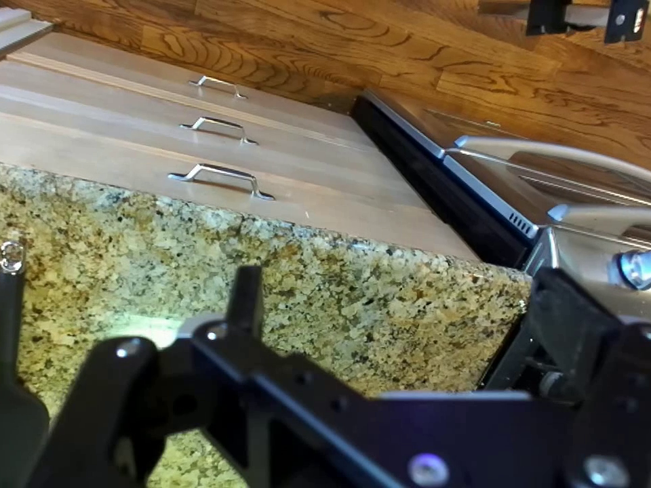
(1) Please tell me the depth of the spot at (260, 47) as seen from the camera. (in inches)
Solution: 49.9 in
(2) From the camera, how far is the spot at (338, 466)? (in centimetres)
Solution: 7.7 cm
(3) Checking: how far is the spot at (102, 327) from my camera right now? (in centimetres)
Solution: 53.5 cm
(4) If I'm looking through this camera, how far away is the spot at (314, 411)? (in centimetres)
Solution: 8.3 cm
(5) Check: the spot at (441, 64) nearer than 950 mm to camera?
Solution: nope
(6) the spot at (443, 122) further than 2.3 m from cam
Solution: nope
